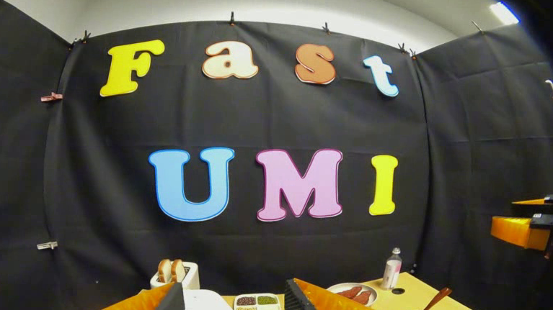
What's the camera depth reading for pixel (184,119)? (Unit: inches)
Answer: 32.5
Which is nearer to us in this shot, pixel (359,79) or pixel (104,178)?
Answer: pixel (104,178)
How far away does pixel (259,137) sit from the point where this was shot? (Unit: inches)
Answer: 34.6
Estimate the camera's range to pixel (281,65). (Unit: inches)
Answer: 36.8
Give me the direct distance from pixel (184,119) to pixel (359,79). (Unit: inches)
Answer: 31.8
